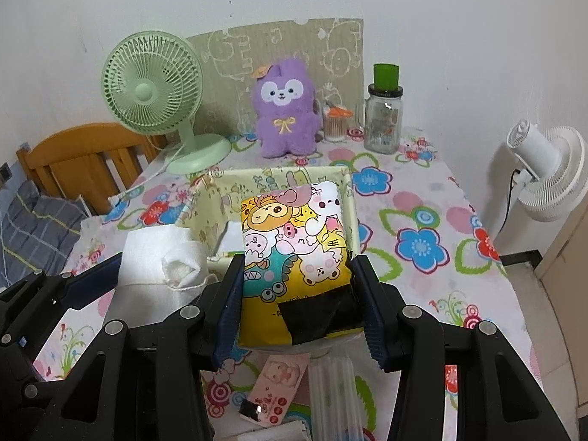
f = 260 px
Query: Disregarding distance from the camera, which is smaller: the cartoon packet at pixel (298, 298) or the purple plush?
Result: cartoon packet
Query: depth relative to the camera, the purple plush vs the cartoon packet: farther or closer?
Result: farther
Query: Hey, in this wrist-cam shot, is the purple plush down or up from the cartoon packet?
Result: up
